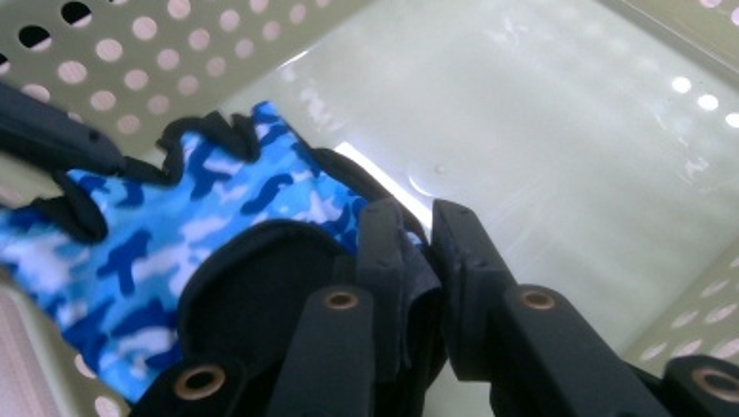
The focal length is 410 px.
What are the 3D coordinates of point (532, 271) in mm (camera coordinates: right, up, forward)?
(62, -24, 156)

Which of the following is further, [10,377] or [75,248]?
[10,377]

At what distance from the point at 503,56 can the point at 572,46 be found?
32mm

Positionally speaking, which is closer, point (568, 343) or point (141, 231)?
point (568, 343)

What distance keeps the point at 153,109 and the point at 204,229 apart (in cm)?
10.9

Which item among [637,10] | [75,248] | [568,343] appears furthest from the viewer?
[637,10]

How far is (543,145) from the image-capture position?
176 mm

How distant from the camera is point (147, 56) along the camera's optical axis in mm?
161

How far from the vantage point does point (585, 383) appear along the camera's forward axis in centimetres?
5.2

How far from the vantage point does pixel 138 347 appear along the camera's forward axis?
81mm

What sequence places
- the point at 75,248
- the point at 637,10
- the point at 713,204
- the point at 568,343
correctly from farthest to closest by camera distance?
the point at 637,10
the point at 713,204
the point at 75,248
the point at 568,343

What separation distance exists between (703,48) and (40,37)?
26.2cm

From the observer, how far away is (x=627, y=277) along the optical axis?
0.15 metres

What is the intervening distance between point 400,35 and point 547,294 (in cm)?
16.8

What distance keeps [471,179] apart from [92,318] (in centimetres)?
13.8

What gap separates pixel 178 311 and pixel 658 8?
0.757 feet

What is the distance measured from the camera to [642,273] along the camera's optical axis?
0.15 meters

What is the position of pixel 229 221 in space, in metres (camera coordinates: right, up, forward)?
(-0.033, -0.003, 0.099)

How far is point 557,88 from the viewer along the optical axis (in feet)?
0.61

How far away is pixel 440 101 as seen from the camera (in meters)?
0.19

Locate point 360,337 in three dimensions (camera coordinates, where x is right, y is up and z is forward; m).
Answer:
(-0.001, -0.019, 0.062)

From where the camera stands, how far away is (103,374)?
0.08 m

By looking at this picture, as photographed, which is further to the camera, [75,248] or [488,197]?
[488,197]
